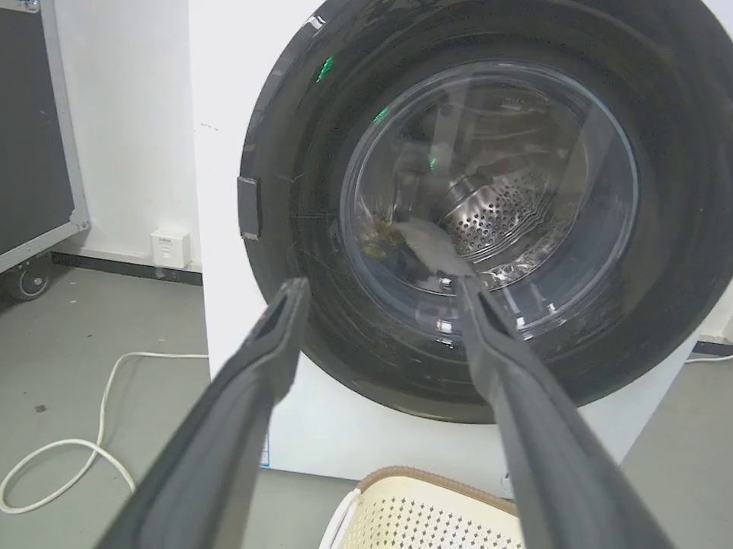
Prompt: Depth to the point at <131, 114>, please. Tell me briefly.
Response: The point at <131, 114> sits 0.937 m from the camera.

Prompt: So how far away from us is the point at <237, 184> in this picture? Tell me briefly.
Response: The range from the camera to the point at <237, 184> is 0.366 m.

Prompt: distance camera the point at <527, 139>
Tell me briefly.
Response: The distance between the lens and the point at <527, 139> is 0.371 m.

